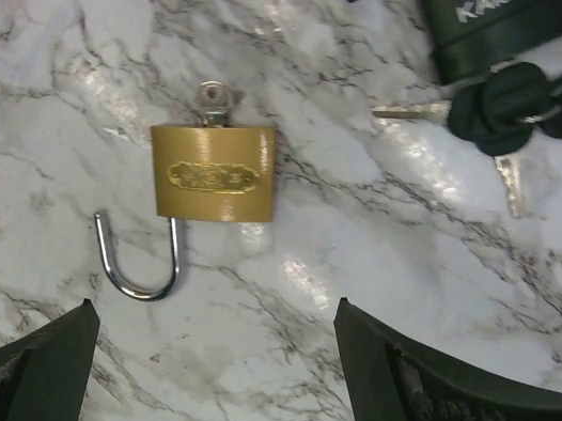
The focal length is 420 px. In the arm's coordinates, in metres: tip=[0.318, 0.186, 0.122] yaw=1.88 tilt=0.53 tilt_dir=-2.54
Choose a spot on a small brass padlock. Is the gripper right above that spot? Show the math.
Small brass padlock: pixel (214, 168)
Where the gripper would land: (251, 227)
Gap right in the picture ≈ -0.018 m
Gap up in the picture ≈ 0.037 m
Picture right, in the arm's axes = (cos(yaw), sin(yaw)) = (cos(1.88), sin(1.88)) = (-0.304, 0.953)
Picture up, in the arm's axes = (-sin(yaw), cos(yaw)) = (-0.953, -0.304)
Move = gap right × picture right + gap up × picture up = -0.018 × (-0.304, 0.953) + 0.037 × (-0.953, -0.304) = (-0.030, -0.028) m
New position = tip + move = (0.318, 0.186) + (-0.030, -0.028) = (0.288, 0.158) m
Distance to move = √((-0.030)² + (-0.028)²) = 0.041 m
Lined up (within 0.02 m)? 0.041 ≥ 0.02, so no
